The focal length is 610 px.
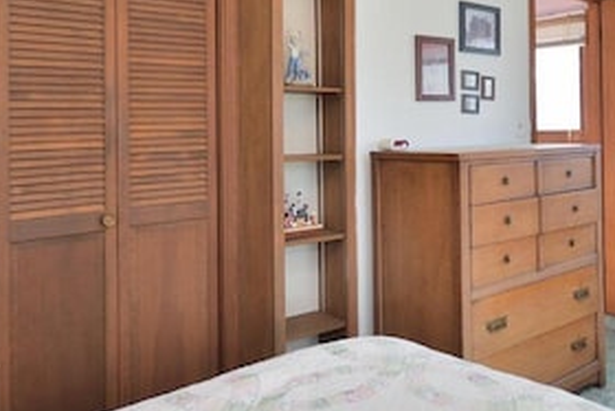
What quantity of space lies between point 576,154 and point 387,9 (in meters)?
1.14

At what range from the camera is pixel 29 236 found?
2.30 m

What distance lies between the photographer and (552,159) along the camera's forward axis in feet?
8.61

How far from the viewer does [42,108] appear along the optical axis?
89.1 inches

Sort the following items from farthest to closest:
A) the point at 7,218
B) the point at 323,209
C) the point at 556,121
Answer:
the point at 556,121
the point at 323,209
the point at 7,218

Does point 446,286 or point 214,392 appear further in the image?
point 446,286

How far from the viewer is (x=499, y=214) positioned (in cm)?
245

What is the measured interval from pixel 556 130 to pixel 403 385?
336 centimetres

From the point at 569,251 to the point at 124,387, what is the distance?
195 centimetres

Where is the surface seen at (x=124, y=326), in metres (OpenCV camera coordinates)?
(-0.64, 0.42, 2.50)

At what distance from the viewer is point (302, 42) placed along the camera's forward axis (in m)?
2.66

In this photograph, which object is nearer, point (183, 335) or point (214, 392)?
point (214, 392)

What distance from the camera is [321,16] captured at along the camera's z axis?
2.69 m

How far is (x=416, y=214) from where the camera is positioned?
8.33 feet

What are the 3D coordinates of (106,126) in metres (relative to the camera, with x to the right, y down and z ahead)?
(-0.71, -0.31, 2.37)

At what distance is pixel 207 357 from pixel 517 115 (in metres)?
2.01

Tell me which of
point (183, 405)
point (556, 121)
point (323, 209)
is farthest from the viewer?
point (556, 121)

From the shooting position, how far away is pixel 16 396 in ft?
7.69

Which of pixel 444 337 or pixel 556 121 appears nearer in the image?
pixel 444 337

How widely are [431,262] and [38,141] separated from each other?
1500 mm

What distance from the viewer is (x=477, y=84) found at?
3072mm

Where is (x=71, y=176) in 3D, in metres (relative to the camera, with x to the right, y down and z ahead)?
(-0.80, -0.12, 2.35)

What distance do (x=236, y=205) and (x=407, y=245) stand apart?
733mm
